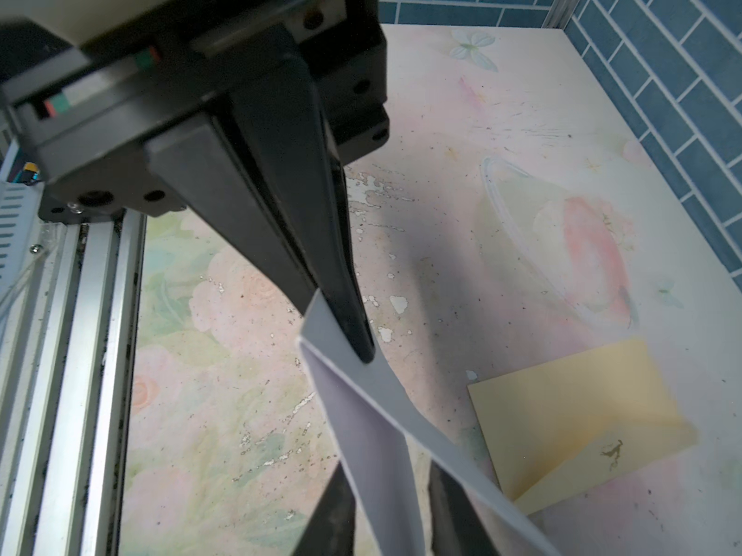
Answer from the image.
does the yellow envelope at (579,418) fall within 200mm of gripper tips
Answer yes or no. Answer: No.
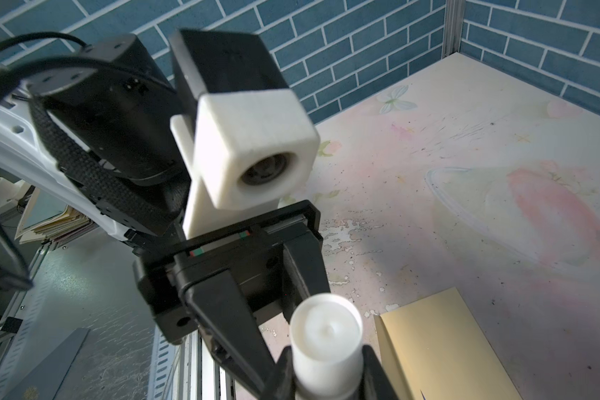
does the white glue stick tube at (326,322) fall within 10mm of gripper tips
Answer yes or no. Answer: No.
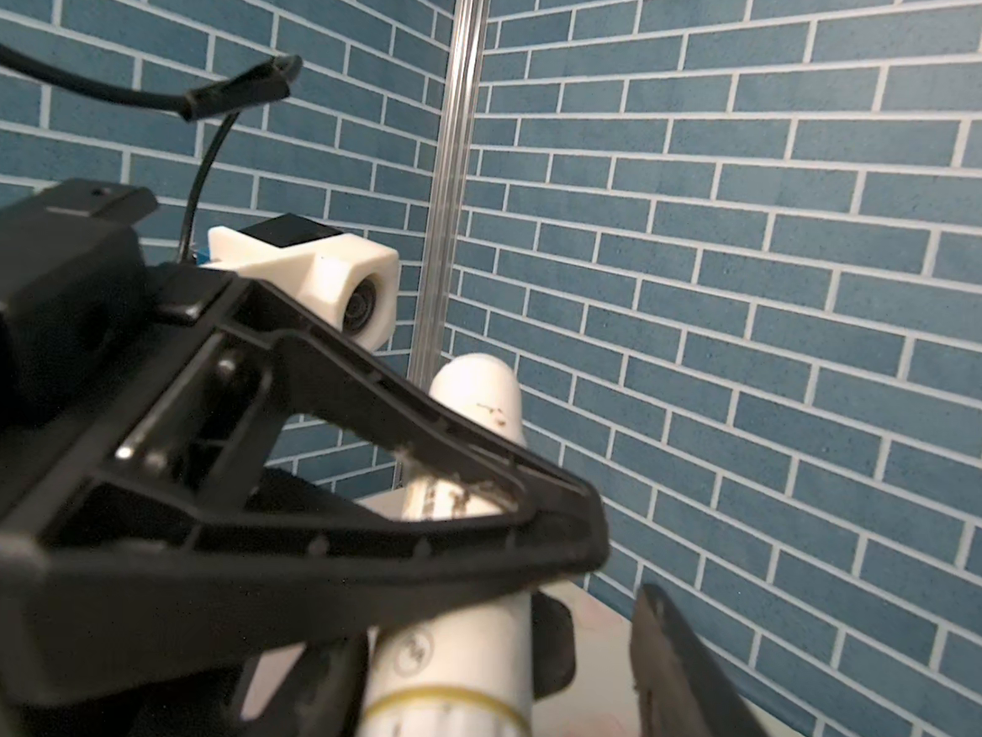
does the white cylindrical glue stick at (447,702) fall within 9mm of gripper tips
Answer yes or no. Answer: No.
